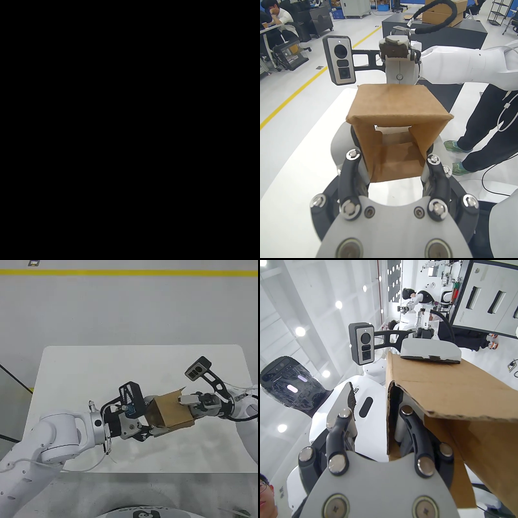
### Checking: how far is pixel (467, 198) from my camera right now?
7 cm.

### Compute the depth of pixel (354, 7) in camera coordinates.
400 cm.

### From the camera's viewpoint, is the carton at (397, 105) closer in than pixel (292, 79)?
Yes.

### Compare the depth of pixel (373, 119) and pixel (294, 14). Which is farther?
Pixel (294, 14).

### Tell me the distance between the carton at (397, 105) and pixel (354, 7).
598 cm.

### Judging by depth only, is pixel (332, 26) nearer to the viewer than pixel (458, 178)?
No.

